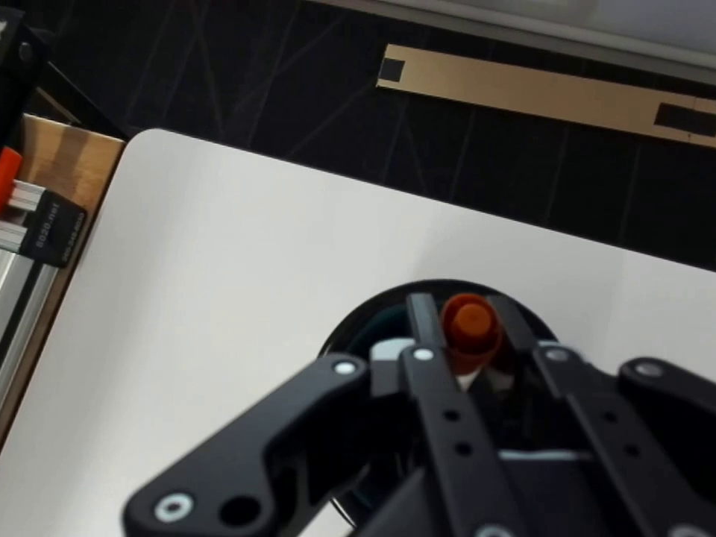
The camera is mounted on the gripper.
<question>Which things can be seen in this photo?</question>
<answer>A black gripper, a round orange object, a dark round dish, a white surface, a tan strip with black patches, and metal rails on wood.</answer>
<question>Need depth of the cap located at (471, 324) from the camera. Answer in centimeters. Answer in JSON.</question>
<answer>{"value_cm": 15.6}</answer>
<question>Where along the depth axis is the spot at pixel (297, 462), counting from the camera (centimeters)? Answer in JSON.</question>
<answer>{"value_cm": 10.1}</answer>
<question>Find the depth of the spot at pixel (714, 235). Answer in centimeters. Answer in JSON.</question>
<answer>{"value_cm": 108.2}</answer>
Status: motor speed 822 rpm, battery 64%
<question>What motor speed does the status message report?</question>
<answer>822 rpm</answer>
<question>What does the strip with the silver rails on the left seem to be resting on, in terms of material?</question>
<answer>Wood</answer>
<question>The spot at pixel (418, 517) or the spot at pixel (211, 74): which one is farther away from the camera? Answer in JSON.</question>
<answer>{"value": "spot at pixel (211, 74)"}</answer>
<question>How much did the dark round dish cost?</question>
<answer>The photo can't show what the dish cost, so I can't tell.</answer>
